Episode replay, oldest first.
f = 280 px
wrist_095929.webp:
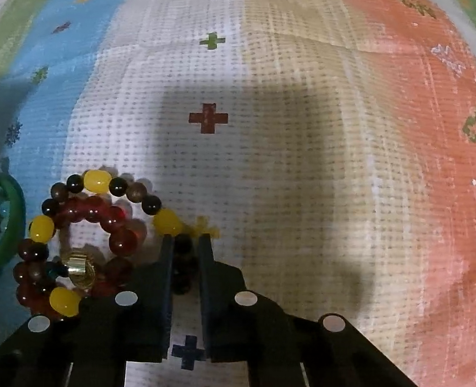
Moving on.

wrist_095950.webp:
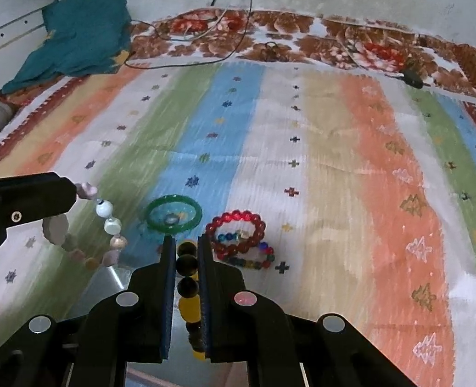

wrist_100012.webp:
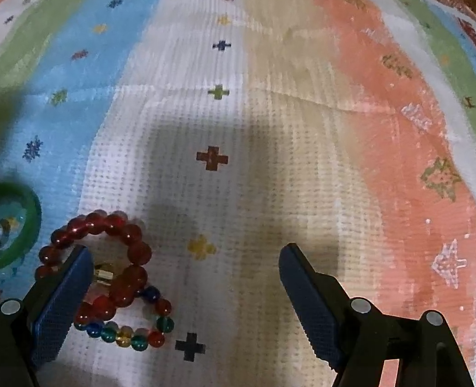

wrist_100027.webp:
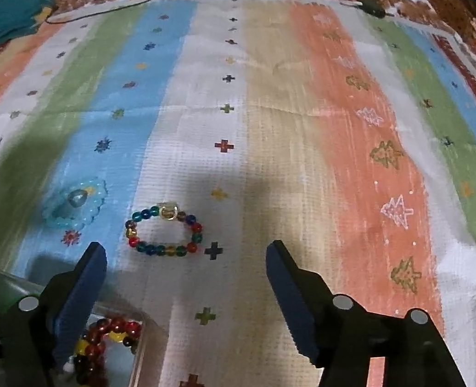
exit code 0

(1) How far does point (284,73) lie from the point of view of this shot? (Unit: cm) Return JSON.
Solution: {"answer_cm": 37.6}
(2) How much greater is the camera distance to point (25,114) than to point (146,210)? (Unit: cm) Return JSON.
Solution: {"answer_cm": 7.4}
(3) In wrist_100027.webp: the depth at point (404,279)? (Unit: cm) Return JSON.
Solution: {"answer_cm": 22.9}
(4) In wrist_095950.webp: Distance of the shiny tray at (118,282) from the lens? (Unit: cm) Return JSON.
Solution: {"answer_cm": 26.1}
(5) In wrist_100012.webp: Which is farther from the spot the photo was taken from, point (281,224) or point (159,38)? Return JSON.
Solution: {"answer": "point (159,38)"}
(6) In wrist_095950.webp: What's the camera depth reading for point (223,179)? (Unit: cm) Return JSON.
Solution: {"answer_cm": 41.2}
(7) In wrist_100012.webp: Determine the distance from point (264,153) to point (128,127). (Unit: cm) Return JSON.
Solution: {"answer_cm": 9.8}
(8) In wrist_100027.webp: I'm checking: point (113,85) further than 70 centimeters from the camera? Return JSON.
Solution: {"answer": false}
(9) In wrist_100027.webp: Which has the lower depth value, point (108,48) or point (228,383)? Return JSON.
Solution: {"answer": "point (228,383)"}
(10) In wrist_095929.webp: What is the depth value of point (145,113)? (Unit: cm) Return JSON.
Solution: {"answer_cm": 14.6}
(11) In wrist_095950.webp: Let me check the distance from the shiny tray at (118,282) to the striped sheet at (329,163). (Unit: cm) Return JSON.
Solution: {"answer_cm": 34.2}
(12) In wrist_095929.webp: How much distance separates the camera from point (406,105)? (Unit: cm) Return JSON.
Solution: {"answer_cm": 14.4}
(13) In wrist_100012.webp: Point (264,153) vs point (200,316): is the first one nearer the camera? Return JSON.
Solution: {"answer": false}
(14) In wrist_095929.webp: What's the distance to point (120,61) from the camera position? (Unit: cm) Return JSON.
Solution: {"answer_cm": 16.2}
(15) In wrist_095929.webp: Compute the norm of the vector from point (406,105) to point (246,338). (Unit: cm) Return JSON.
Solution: {"answer_cm": 15.5}
